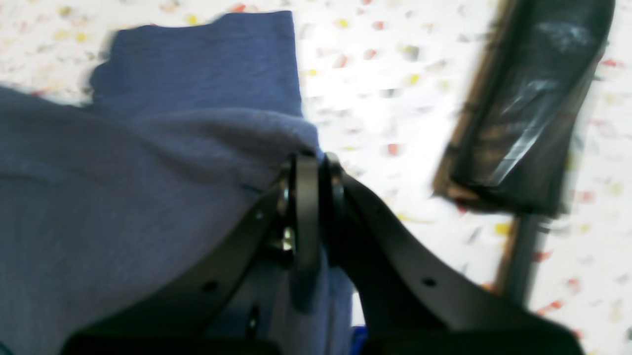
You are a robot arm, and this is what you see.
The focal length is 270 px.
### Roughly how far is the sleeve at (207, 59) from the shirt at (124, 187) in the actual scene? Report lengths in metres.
0.109 meters

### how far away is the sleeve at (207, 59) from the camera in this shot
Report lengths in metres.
0.201 meters

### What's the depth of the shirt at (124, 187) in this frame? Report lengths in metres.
0.186 meters

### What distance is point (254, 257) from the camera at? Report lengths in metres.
0.065 meters

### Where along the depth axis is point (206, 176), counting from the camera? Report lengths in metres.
0.180 meters

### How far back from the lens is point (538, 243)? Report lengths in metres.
0.192 meters

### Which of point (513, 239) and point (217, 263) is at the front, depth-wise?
Point (217, 263)

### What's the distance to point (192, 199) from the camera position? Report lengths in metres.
0.181 meters

